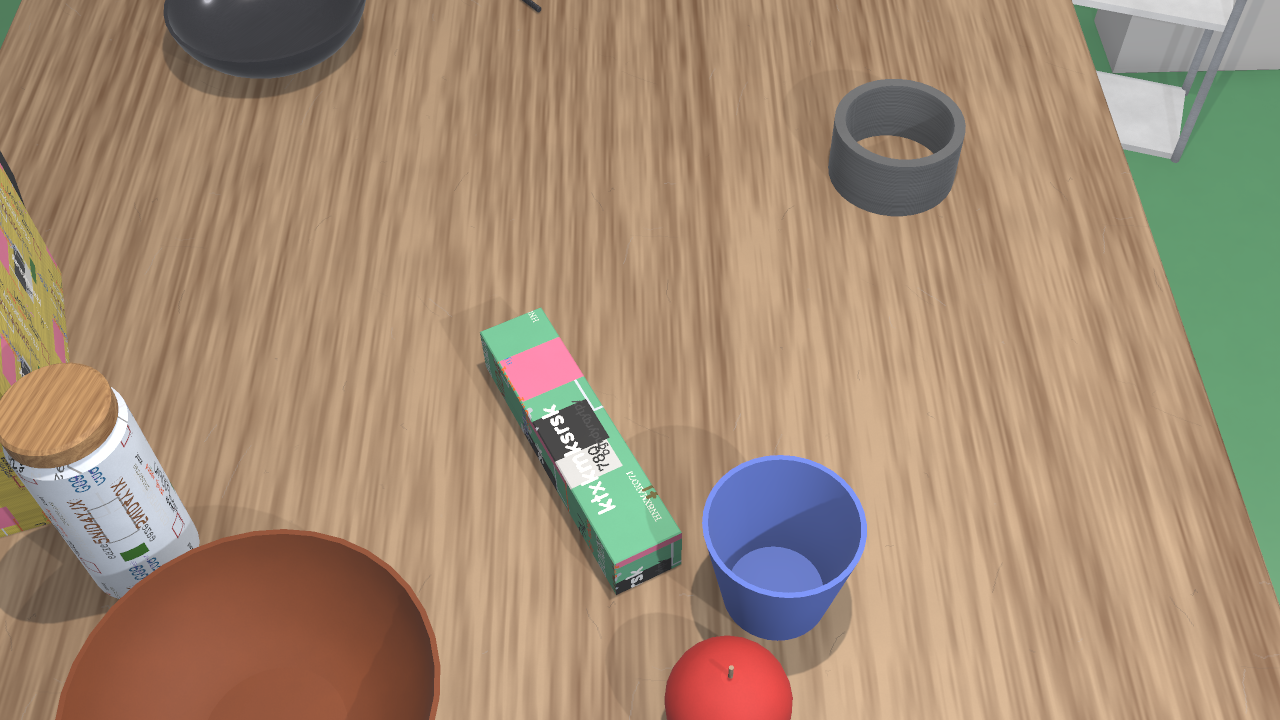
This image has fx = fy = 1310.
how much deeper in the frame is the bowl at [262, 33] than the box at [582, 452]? 29.3 cm.
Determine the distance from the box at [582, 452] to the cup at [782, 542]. 12.8 cm.
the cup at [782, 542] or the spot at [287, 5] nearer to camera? The cup at [782, 542].
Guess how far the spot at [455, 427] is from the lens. 82.4 cm.
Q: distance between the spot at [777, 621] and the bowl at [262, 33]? 66.0 cm.
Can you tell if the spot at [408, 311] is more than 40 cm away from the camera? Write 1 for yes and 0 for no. 1
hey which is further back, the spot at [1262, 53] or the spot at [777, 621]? The spot at [1262, 53].
